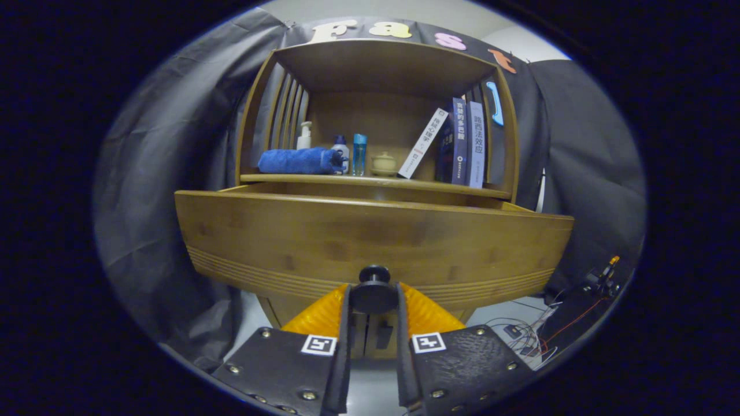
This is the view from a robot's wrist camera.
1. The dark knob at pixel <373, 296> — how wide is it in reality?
Approx. 0.031 m
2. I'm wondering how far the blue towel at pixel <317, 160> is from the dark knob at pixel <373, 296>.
Approx. 0.300 m
